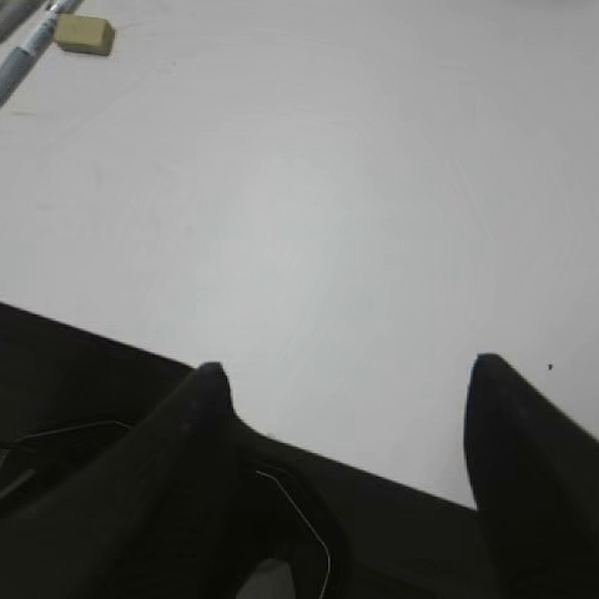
Gripper yanks the pen at column 24, row 56 sideways, camera view: which way does it go, right or left?
[A] left
[B] right
Answer:
B
Is the claim 'the pen at column 24, row 56 is not on the right side of the photo' correct?
[A] no
[B] yes
Answer:
B
